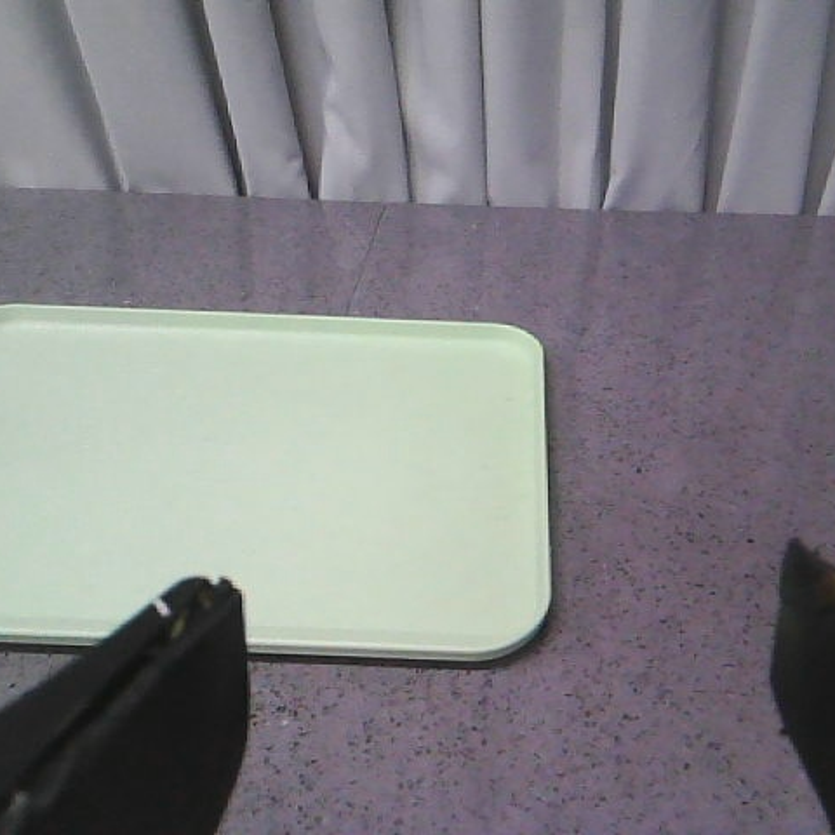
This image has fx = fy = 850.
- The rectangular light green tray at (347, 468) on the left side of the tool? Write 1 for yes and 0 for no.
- 1
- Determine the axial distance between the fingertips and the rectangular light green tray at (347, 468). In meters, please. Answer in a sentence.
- Along the gripper's pointing direction, the rectangular light green tray at (347, 468) lies ahead of the fingertips by 0.311 meters.
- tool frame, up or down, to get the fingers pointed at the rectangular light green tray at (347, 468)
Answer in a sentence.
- For pointing at the rectangular light green tray at (347, 468), the required vertical shift in the gripper's own frame is down.
